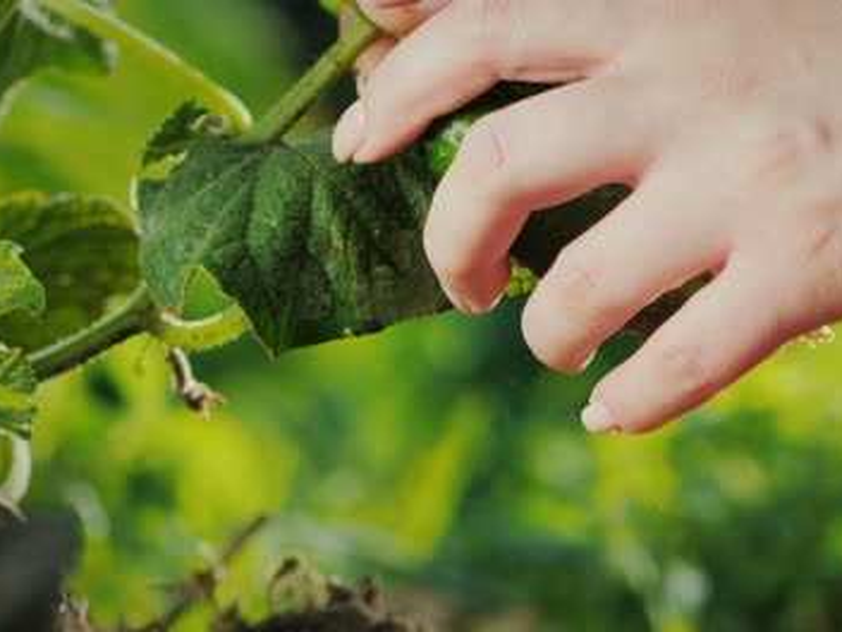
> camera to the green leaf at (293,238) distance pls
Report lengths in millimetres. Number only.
447
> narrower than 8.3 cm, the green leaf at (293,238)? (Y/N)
Y
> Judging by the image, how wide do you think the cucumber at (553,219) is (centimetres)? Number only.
2.9
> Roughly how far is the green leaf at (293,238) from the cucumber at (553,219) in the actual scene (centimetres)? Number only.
5.1
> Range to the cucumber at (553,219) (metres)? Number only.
0.450
